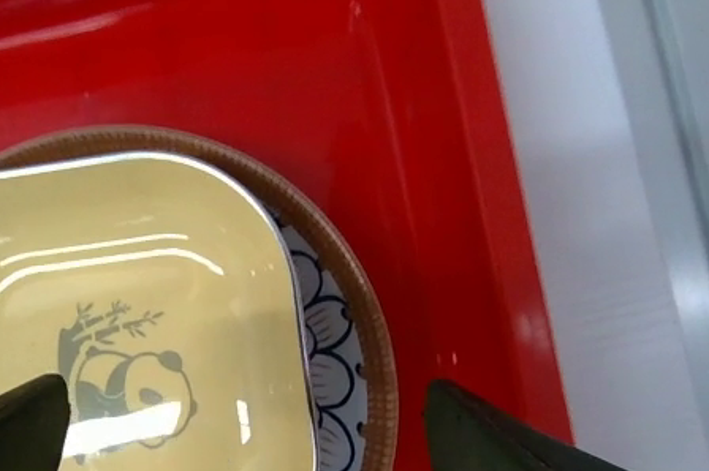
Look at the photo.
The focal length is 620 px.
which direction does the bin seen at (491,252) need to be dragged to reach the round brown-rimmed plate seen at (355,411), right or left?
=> left
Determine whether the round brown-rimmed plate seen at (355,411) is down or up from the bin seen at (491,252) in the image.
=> down
